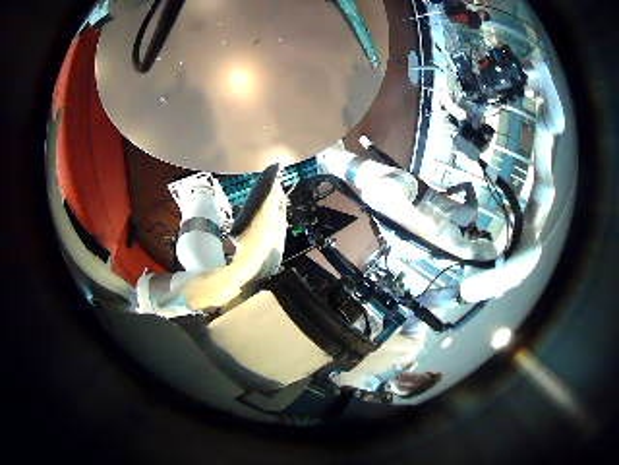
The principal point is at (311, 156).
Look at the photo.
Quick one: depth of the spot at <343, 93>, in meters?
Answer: 0.398
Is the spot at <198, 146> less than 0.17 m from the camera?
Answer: no
